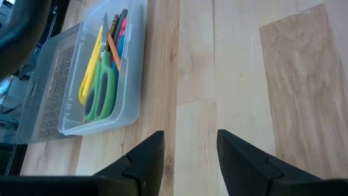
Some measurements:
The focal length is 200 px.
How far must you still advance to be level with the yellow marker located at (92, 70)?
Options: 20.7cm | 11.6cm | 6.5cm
20.7cm
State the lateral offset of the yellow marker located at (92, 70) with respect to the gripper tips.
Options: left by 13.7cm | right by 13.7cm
left by 13.7cm
